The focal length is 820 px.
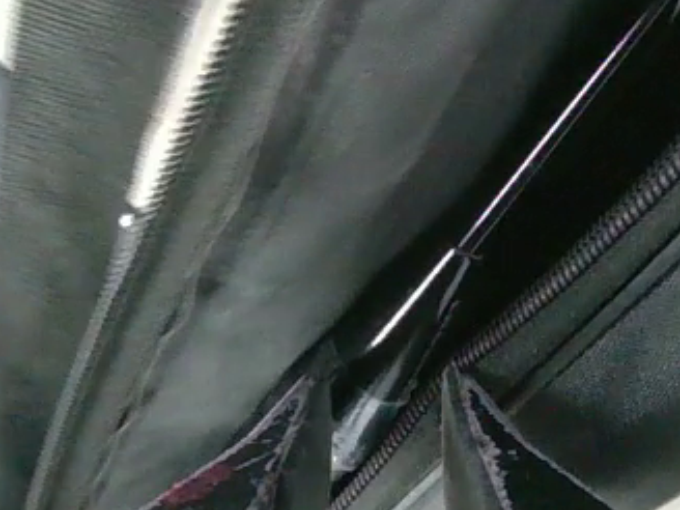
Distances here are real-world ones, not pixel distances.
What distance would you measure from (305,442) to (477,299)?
61 mm

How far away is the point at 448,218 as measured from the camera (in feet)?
0.516

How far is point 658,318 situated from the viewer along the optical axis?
0.128m

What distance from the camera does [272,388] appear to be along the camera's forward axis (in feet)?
0.537

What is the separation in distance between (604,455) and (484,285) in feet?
0.129

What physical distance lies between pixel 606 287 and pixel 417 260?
40 millimetres

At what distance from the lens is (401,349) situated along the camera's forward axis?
0.519 feet

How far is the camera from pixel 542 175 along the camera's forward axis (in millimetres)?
160

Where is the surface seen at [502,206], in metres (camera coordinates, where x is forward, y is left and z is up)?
(0.160, -0.032, 0.010)

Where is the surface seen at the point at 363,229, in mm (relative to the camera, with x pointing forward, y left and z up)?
(141, -4, 4)

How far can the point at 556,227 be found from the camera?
15.9 centimetres

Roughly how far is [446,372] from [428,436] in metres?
0.026

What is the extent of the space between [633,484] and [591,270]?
1.67 inches

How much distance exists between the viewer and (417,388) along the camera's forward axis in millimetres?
160

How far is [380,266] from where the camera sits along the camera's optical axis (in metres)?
0.156

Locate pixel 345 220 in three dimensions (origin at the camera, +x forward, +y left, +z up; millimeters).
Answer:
(136, -1, 6)

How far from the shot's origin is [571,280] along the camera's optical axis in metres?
0.133

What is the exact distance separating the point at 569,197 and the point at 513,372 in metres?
0.039
